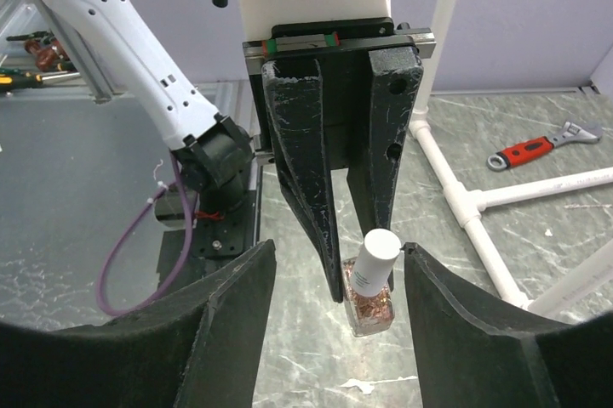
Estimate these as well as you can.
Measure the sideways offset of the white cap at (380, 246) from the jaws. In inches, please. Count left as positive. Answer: -0.7
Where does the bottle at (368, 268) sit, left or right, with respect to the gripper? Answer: right
